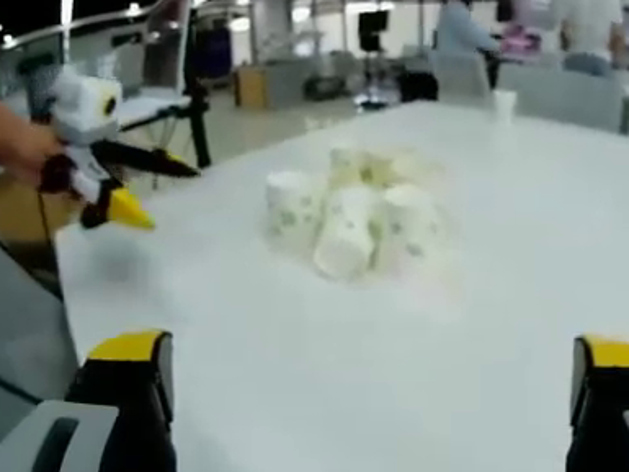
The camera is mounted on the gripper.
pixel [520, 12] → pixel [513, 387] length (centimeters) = 317
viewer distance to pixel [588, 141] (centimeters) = 66
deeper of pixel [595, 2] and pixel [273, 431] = pixel [595, 2]
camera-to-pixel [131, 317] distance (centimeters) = 33
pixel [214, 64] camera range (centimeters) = 499
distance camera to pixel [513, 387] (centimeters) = 21
